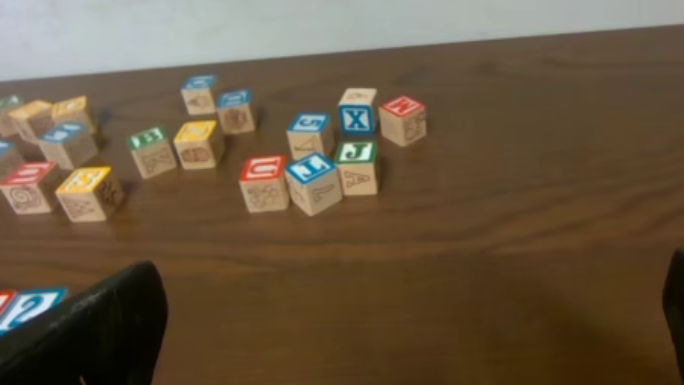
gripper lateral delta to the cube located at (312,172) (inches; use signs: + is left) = 2.7
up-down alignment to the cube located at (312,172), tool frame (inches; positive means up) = -4.3
